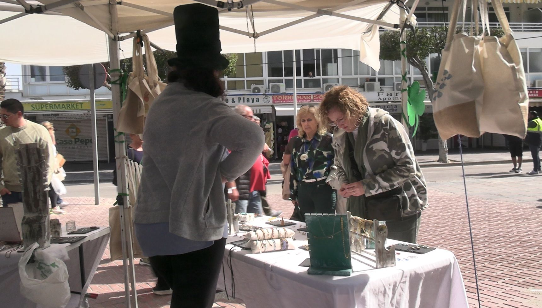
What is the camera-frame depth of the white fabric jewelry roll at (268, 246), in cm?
298.6
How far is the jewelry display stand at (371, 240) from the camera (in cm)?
270.5
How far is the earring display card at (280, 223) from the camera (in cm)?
382.2
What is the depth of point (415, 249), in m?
2.844
